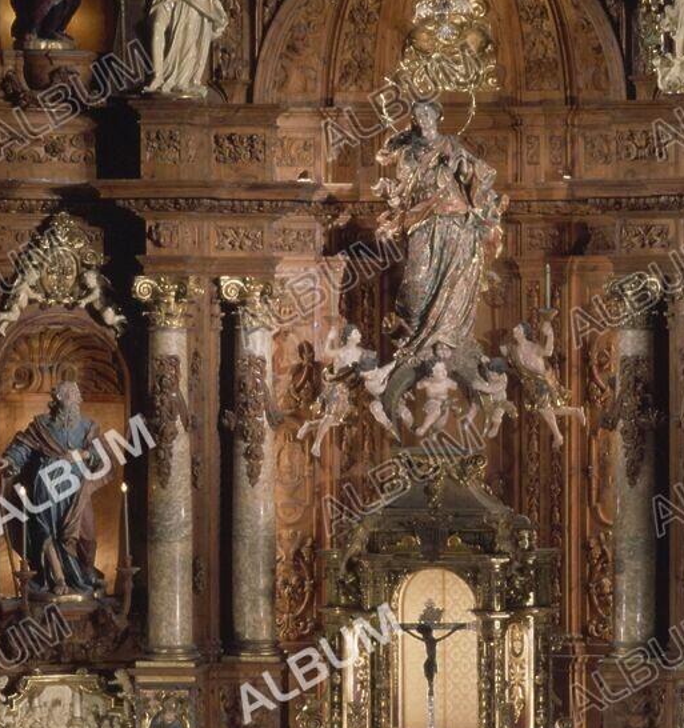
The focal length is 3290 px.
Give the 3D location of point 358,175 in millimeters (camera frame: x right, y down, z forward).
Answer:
(164, -1927, 33747)

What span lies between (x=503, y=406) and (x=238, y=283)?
2.90m

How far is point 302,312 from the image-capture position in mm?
33490

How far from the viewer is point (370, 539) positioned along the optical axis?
32.4 m

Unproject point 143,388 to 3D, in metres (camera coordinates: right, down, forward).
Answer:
(-2.00, 0.25, 33.18)

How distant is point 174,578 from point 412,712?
282cm

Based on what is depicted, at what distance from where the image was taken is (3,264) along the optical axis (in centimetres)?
3259

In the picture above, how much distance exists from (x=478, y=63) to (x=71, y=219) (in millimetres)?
4424

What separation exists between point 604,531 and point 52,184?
21.5 ft

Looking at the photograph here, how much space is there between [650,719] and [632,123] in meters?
5.89

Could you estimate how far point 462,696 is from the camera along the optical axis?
33.1 m

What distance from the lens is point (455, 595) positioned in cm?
3274

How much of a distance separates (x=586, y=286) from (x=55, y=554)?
6.01 meters

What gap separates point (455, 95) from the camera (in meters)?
33.5

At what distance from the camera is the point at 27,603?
3281 centimetres

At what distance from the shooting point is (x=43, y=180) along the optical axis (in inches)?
1286

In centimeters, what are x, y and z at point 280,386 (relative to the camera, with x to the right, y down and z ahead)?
(-62, 22, 3341)

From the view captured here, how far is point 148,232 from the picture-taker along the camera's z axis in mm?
32670
